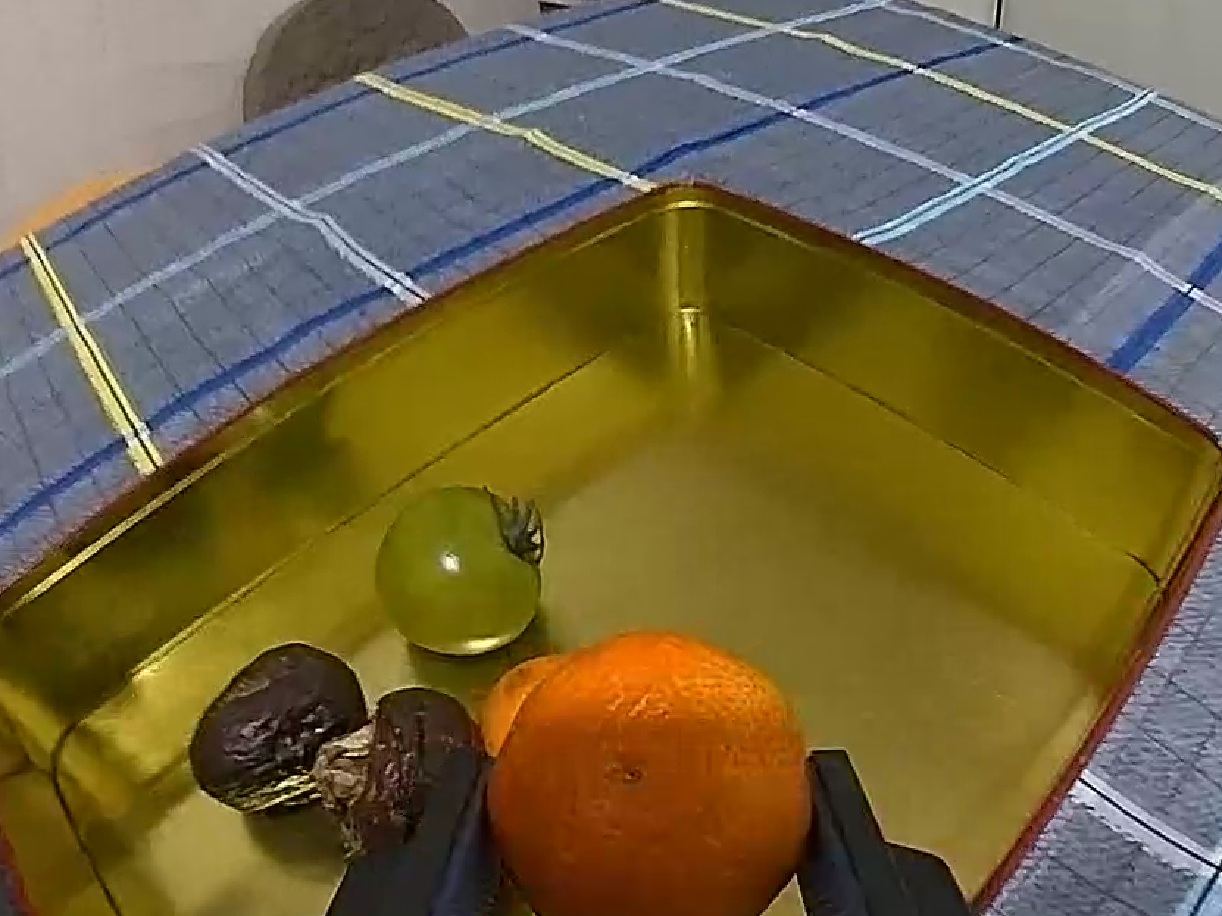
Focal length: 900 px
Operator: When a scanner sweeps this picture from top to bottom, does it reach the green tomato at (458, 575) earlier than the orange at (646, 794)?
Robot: yes
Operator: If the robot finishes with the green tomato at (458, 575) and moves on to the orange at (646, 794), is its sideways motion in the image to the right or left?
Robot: right
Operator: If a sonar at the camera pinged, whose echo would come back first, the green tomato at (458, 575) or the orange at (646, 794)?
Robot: the orange
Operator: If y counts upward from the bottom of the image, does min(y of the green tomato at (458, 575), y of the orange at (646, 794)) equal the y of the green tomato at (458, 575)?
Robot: no
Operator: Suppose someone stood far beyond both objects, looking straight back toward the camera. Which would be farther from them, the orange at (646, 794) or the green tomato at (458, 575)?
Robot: the orange
